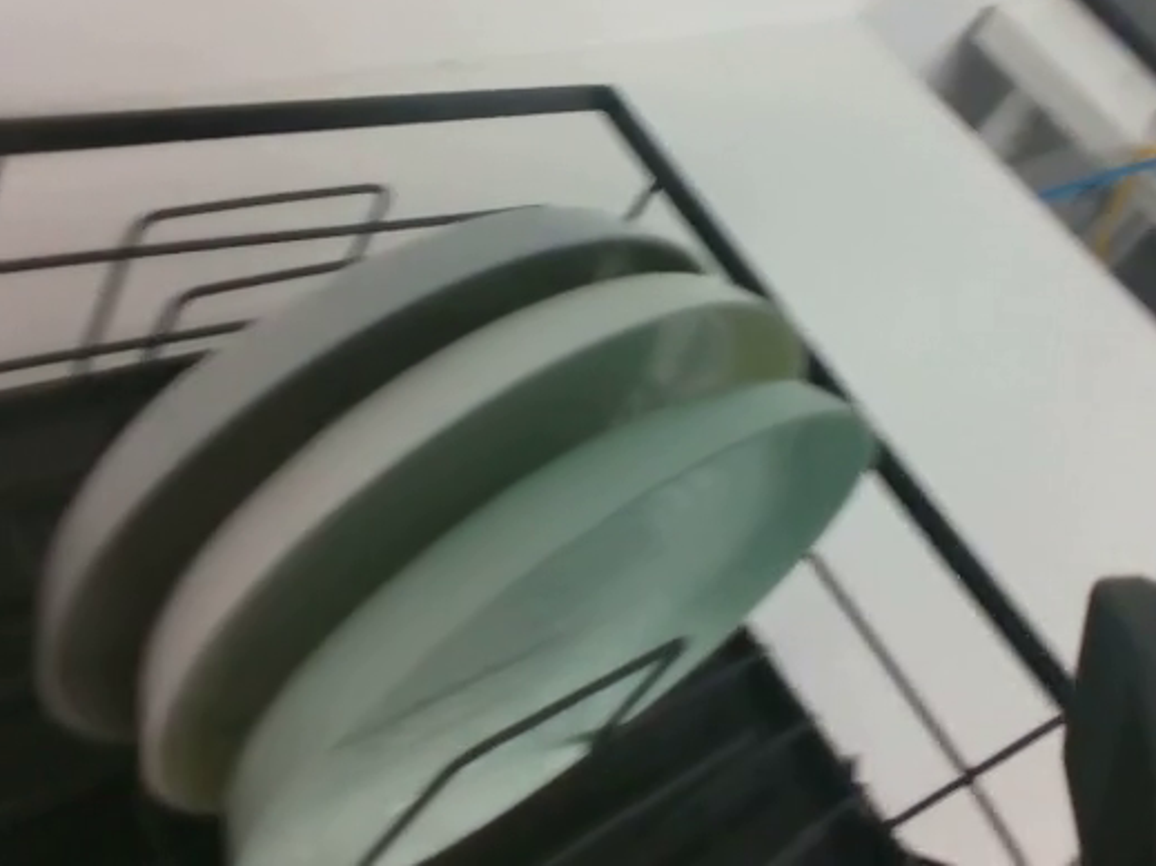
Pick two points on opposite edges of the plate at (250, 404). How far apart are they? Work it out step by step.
Actual size ~ 14.7 cm
Opposite edges: (38, 653), (573, 209)
Size in the image = sqrt((573 - 38)**2 + (653 - 209)**2) = 695 px
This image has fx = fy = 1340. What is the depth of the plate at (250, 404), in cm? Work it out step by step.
Distance = focal length * actual size / size in the image = 1340 * 14.7 / 695 = 28.3 cm
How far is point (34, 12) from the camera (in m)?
0.432
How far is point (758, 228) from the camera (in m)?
0.698
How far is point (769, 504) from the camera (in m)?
0.360
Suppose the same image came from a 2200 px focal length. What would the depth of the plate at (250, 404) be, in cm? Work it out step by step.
Distance = focal length * actual size / size in the image = 2200 * 14.7 / 695 = 46.5 cm
